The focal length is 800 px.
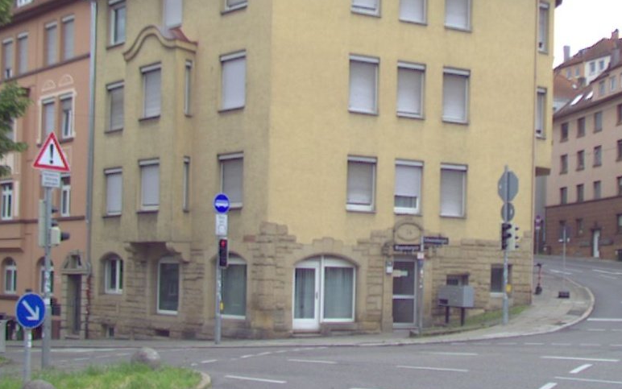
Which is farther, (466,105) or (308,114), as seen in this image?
(466,105)

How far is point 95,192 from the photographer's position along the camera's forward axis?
1255 inches

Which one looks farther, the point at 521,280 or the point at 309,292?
the point at 521,280

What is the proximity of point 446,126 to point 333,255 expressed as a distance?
6.09 m

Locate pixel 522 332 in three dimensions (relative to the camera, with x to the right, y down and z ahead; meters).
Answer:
(6.09, 3.86, 22.75)

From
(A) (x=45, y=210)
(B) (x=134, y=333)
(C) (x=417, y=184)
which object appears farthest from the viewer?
(A) (x=45, y=210)

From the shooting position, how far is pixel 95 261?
31.6 meters

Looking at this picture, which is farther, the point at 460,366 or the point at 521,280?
the point at 521,280

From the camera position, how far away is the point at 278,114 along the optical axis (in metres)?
25.6

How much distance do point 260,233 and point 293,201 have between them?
1.47 metres

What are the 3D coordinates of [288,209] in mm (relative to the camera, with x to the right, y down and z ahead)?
(-690, 478, 25483)

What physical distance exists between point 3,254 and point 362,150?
1880cm

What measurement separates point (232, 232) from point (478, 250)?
28.3ft

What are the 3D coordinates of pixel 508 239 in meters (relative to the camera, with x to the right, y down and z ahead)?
(6.03, 1.33, 24.31)

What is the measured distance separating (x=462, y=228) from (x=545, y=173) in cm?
593

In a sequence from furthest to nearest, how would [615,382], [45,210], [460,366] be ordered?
1. [45,210]
2. [460,366]
3. [615,382]

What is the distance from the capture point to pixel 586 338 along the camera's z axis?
67.3 ft

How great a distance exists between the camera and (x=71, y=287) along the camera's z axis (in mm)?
32947

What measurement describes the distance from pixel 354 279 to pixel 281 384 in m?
14.2

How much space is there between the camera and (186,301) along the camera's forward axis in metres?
27.6

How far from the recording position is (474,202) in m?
28.0

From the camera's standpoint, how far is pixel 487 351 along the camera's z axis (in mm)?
18052

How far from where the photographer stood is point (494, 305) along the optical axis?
2800 cm
